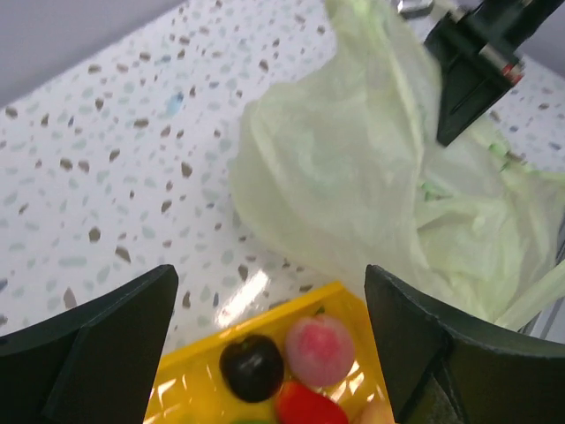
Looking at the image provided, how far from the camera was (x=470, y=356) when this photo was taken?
66 mm

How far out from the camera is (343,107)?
0.910 feet

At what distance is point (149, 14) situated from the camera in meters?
0.573

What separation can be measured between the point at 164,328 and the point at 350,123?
205mm

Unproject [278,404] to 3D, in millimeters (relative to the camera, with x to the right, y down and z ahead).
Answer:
(-10, 189, 342)

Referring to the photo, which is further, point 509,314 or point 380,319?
point 509,314

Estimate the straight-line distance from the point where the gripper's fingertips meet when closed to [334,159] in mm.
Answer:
159

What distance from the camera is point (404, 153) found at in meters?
0.248

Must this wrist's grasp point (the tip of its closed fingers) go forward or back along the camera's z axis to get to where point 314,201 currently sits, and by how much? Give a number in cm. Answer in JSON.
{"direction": "forward", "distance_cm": 15.0}

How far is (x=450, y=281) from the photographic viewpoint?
32.7 cm

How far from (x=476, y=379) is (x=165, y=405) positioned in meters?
0.375

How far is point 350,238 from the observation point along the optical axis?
0.284 m

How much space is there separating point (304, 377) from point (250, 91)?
41.5cm

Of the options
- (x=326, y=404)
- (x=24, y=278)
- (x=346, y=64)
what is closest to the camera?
(x=346, y=64)

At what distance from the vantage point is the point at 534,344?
0.068 m

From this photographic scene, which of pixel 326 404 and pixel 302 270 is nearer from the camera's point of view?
pixel 326 404

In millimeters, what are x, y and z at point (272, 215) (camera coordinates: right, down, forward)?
(-17, 1, 361)

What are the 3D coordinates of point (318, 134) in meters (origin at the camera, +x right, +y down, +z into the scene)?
(0.026, -0.068, 0.294)

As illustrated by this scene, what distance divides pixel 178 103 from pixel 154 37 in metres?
0.144

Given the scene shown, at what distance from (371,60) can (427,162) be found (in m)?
0.178

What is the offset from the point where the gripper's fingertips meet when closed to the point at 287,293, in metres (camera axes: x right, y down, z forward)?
(0.007, 0.072, 0.272)

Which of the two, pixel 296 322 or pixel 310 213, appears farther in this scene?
pixel 296 322

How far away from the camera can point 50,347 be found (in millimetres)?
69

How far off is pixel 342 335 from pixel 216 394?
151mm

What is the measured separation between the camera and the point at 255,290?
41.7cm

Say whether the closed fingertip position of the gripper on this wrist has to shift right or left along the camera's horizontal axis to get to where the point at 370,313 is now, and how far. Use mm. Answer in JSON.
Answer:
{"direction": "right", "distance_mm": 41}

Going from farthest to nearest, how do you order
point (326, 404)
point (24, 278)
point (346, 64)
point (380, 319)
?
point (24, 278), point (326, 404), point (346, 64), point (380, 319)
